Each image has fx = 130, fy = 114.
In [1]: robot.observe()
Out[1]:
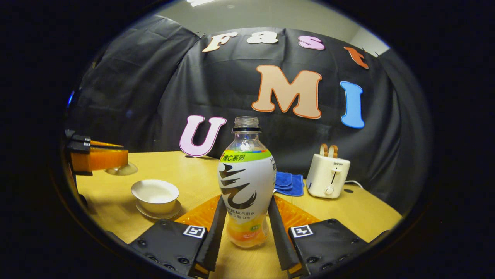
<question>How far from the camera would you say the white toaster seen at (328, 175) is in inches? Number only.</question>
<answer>13.9</answer>
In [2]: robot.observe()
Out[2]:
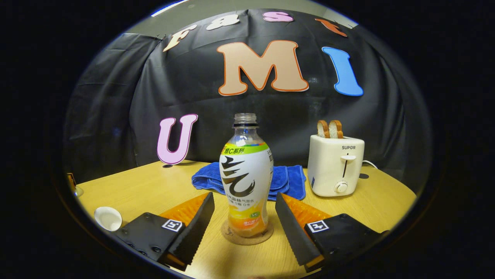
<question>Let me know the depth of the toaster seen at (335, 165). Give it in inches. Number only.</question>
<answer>8.5</answer>
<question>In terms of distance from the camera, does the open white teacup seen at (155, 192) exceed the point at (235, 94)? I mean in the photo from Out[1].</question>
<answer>No</answer>
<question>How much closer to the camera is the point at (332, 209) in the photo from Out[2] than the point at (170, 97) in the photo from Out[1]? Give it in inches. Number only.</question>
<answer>20.5</answer>
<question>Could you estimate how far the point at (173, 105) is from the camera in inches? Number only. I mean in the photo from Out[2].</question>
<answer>21.3</answer>
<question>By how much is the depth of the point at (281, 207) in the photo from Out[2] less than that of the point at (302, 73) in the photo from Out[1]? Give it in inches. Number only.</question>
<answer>17.6</answer>
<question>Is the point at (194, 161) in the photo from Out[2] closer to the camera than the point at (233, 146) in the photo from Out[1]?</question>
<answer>No</answer>
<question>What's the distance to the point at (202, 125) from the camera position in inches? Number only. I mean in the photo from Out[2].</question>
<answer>21.0</answer>
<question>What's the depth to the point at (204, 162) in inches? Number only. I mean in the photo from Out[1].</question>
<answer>23.9</answer>
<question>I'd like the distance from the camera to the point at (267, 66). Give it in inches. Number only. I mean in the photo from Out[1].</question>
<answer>23.9</answer>
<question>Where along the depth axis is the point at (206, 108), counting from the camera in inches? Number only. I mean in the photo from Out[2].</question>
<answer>20.2</answer>
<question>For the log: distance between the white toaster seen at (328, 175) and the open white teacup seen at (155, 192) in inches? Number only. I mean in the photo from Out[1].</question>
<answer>20.2</answer>
